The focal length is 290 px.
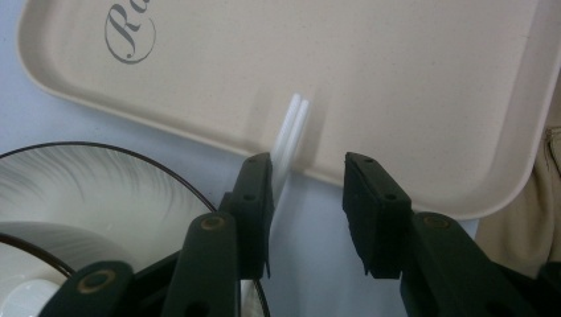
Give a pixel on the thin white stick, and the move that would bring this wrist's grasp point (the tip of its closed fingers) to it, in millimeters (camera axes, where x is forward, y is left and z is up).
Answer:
(293,130), offset (33, 3, 22)

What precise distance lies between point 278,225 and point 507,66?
144mm

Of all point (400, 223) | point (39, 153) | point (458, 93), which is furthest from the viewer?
point (458, 93)

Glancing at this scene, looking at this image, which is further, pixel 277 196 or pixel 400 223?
pixel 277 196

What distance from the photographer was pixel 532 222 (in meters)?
0.144

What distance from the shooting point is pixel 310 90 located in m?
0.152

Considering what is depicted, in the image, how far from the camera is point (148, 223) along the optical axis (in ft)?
0.472

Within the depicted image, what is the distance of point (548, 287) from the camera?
5.5 cm

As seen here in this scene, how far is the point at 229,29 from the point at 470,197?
5.98 inches

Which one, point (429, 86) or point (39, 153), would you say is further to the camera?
point (429, 86)

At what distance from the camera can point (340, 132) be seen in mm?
149

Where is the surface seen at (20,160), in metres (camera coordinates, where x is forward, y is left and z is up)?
(0.128, 0.117, -0.001)

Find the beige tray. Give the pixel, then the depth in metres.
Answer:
[424,85], 0.149 metres

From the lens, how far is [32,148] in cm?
12.5

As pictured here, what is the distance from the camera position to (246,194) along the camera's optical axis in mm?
78

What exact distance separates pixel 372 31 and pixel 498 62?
2.63 inches

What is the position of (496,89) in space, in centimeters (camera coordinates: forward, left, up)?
(14.7, -11.1, 3.6)

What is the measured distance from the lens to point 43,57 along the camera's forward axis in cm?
15.7

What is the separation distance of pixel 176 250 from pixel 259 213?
3.46 inches
